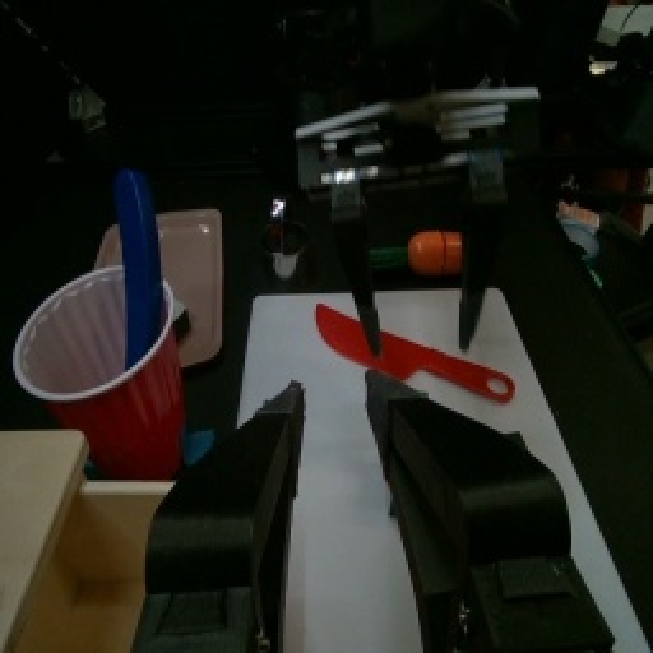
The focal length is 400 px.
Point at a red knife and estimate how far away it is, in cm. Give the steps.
Position in the image: (409, 358)
Endpoints: (318, 325), (511, 398)
Size in pixels = √((511 − 318)² + (398 − 325)²) = 206 px
Real size ≈ 17.3 cm
Depth = focal length × real size / size in pixels = 400 × 17.3 / 206 = 33.6 cm
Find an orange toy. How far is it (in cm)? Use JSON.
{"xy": [440, 251], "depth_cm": 39.4}
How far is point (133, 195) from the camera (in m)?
0.248
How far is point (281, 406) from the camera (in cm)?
11.9
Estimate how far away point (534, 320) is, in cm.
37.4
